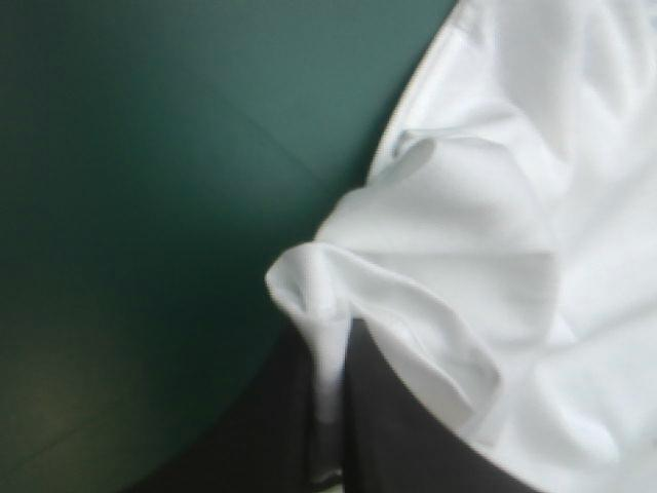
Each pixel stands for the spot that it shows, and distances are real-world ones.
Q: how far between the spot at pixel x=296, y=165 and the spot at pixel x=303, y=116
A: 0.8 inches
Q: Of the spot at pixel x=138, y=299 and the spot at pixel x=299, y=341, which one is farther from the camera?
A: the spot at pixel x=138, y=299
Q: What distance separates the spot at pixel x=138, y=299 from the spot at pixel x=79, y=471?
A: 2.6 inches
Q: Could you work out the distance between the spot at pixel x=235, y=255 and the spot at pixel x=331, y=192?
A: 1.8 inches
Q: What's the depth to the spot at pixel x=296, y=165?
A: 7.9 inches
